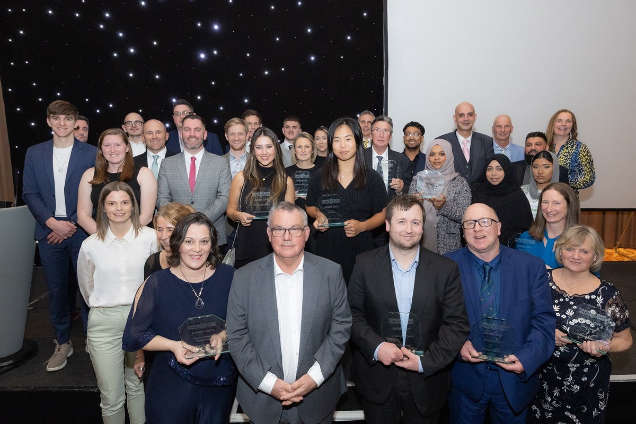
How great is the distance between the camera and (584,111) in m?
6.03

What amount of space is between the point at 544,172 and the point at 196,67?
14.4 ft

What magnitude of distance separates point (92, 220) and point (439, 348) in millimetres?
2478

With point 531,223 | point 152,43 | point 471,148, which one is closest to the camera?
point 531,223

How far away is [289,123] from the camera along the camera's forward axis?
4.86 meters

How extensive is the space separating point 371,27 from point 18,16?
4515 mm

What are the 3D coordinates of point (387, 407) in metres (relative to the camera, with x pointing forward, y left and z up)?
(2.12, -0.34, -0.95)

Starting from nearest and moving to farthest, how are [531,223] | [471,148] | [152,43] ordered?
[531,223]
[471,148]
[152,43]

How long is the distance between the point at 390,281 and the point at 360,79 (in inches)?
166

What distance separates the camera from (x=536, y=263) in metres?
2.14

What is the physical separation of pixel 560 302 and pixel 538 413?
1.99ft

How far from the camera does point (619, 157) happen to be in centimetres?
615

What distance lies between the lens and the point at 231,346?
1.97 meters

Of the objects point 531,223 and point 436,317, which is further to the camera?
point 531,223

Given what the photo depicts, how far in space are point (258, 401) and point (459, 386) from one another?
1.02 metres

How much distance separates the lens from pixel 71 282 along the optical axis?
3854mm

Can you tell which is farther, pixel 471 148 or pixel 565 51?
pixel 565 51

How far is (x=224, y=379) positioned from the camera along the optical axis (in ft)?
6.84

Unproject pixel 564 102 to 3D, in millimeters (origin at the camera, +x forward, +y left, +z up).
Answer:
(5957, -3352, 1494)

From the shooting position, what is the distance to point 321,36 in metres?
5.71

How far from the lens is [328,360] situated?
6.59ft

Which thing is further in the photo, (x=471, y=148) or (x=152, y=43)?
(x=152, y=43)

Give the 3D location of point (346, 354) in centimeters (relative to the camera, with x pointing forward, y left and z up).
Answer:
(343, -22, -112)
